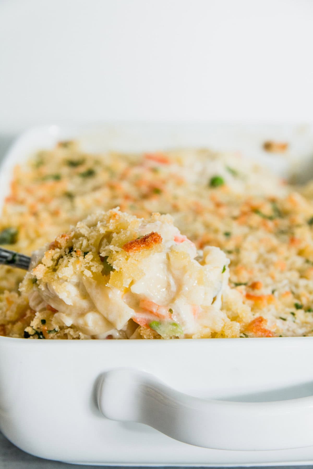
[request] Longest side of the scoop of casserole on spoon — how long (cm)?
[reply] Estimated 8.3 centimetres.
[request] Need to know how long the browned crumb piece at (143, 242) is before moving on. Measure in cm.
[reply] 1.7 centimetres.
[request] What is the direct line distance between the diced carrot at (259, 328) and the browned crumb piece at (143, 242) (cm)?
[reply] They're about 6.8 centimetres apart.
